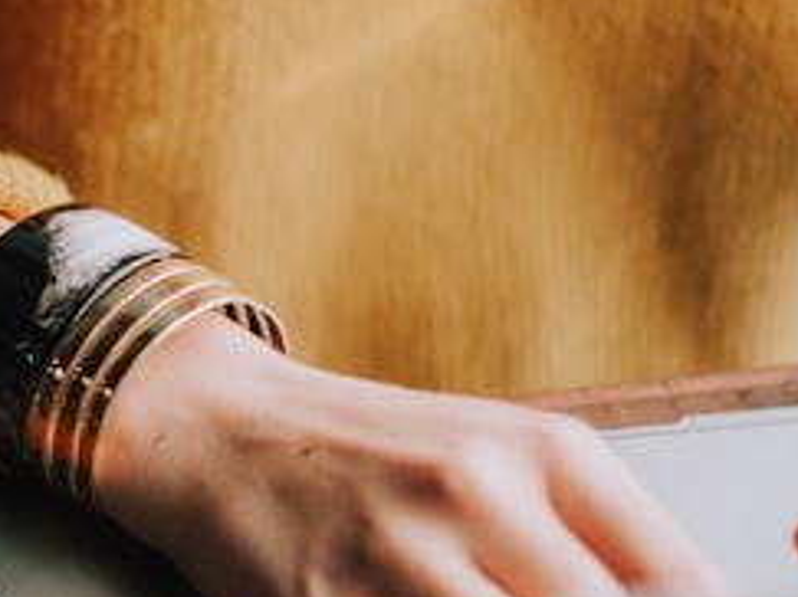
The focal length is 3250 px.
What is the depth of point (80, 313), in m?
0.781
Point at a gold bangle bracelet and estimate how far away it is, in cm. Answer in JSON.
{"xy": [116, 355], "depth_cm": 77.3}
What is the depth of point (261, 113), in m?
1.058
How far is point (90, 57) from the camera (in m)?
1.024
